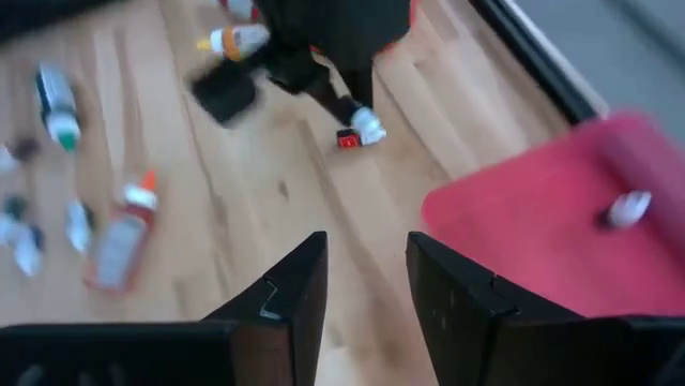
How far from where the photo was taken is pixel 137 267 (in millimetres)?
335

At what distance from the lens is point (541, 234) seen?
299mm

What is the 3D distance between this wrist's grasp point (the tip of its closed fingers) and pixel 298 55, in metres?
0.147

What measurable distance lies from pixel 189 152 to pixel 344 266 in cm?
20.9

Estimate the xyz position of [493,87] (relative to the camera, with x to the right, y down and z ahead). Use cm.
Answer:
(15.8, -10.7, 35.7)

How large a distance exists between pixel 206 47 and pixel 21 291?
31.5 cm

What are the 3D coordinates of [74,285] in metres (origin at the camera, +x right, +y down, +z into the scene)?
(-0.259, 0.092, 0.335)

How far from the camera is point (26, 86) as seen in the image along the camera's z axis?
0.447 metres

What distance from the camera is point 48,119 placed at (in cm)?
38.2

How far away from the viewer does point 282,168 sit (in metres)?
0.354

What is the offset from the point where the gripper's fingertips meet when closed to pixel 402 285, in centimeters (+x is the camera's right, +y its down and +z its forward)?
(4.3, 6.2, 18.9)

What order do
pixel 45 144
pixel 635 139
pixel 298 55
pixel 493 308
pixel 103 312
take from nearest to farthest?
pixel 493 308, pixel 298 55, pixel 635 139, pixel 103 312, pixel 45 144

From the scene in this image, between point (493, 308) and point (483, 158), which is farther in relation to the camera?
point (483, 158)

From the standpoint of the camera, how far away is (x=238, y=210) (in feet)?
1.127

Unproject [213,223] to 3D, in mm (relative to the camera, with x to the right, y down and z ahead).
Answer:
(-125, 32, 341)

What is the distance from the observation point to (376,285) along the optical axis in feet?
0.987

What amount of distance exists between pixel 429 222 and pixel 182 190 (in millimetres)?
250

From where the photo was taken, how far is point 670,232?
0.892 feet

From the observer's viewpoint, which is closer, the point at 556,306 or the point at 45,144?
the point at 556,306

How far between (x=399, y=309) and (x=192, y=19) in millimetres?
435

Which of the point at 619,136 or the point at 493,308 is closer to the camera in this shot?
the point at 493,308

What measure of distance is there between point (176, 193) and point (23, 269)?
0.159m

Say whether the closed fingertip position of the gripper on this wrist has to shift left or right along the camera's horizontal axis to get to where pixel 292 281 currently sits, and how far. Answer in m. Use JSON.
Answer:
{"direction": "left", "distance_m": 0.021}

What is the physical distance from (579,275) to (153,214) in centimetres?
39.3

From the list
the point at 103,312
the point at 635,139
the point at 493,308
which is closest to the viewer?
the point at 493,308

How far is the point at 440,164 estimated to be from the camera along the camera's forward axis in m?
0.334

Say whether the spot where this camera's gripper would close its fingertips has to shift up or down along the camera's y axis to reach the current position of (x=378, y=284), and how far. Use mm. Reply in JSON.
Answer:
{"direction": "down", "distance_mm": 62}
